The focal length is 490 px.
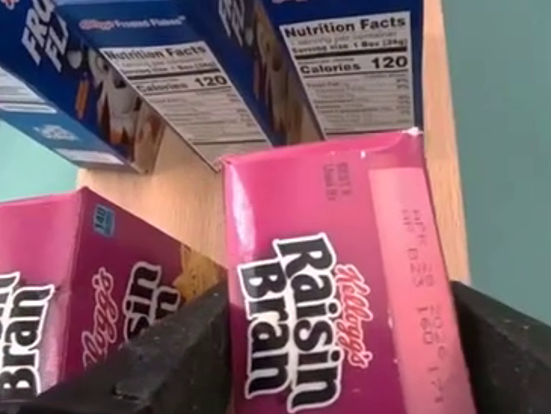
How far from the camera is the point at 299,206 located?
0.314 feet

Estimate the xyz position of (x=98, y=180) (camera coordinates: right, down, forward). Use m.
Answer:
(-0.093, -0.014, 0.263)

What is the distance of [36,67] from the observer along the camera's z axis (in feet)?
0.585

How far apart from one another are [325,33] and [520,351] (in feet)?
0.332

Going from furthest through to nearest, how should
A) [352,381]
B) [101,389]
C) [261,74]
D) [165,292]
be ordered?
[261,74]
[165,292]
[352,381]
[101,389]

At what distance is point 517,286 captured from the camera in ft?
0.756

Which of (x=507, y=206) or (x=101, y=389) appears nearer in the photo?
(x=101, y=389)

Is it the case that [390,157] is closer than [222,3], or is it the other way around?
[390,157]

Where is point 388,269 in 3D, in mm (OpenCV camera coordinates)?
(21, 12, 89)

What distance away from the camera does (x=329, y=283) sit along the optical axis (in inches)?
3.53

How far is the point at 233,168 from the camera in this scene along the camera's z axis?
0.333ft

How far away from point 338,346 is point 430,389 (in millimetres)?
17

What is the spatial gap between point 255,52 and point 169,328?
125mm

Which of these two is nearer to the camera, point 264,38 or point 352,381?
point 352,381

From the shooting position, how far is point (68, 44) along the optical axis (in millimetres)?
191

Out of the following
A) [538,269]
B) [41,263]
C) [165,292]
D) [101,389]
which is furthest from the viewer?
[538,269]

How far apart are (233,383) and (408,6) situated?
0.102m

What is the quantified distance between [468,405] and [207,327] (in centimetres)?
4.6

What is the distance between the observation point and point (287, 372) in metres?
0.085

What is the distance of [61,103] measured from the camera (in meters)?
0.192

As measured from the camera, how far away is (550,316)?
0.729 ft

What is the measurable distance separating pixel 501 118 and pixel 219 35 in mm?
176

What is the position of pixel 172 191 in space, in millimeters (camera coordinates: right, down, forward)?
(-51, -8, 248)
